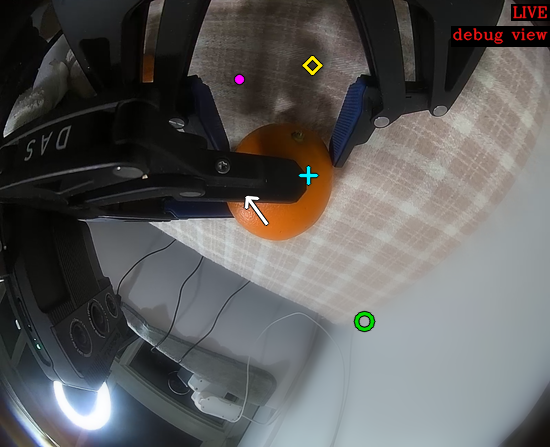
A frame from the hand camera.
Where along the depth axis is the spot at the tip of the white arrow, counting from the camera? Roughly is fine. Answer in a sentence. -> The image puts the spot at the tip of the white arrow at a depth of 3 in.
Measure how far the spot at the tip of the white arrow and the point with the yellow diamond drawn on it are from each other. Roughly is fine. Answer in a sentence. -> The spot at the tip of the white arrow and the point with the yellow diamond drawn on it sit about 4 in from each other.
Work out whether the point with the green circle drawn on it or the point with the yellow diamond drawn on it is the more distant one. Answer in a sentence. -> For the point with the green circle drawn on it versus the point with the yellow diamond drawn on it, the deeper object is the point with the green circle drawn on it.
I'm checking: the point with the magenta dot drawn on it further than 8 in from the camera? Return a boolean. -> false
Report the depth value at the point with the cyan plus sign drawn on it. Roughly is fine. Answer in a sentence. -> Seen from the camera, the point with the cyan plus sign drawn on it lies at a depth of 4 in.
